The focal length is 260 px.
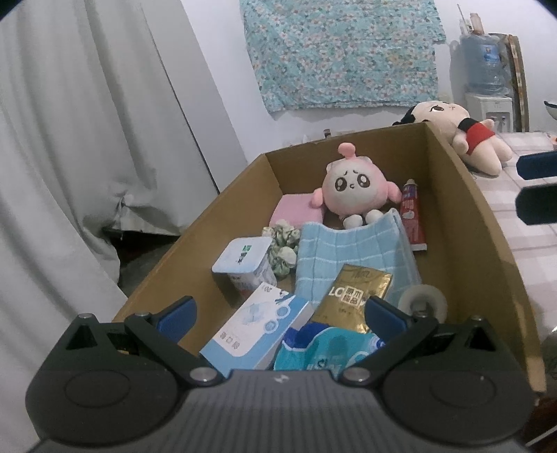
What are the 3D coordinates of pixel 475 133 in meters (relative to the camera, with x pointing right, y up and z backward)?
(0.300, 0.160, -0.293)

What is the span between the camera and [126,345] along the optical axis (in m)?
0.079

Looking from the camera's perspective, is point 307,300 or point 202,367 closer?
point 202,367

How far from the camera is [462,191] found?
16.1 cm

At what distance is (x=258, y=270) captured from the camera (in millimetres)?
262

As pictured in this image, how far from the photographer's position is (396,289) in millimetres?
221

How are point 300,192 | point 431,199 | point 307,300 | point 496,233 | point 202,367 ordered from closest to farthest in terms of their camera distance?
point 202,367, point 496,233, point 307,300, point 431,199, point 300,192

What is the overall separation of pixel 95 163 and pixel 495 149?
1.449 m

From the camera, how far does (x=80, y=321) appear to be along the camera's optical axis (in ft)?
0.252

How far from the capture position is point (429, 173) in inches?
12.53

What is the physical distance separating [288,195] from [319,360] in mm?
307

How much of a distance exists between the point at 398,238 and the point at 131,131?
1.428 meters

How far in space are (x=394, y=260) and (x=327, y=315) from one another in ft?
0.328

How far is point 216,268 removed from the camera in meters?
0.270

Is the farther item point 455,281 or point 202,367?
point 455,281

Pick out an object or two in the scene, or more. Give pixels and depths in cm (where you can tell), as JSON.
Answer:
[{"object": "blue towel", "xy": [345, 258]}, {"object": "red tube", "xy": [413, 216], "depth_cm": 28.4}, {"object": "floral scrunchie", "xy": [284, 249], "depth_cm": 30.1}, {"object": "pink folded cloth", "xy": [296, 211], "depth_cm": 36.7}, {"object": "yoghurt cup", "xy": [244, 265], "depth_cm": 26.1}, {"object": "gold tissue pack", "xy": [355, 296], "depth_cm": 20.5}]

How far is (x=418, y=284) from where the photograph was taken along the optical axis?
218 mm

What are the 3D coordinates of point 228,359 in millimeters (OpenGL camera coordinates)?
(-44, -106, -208)
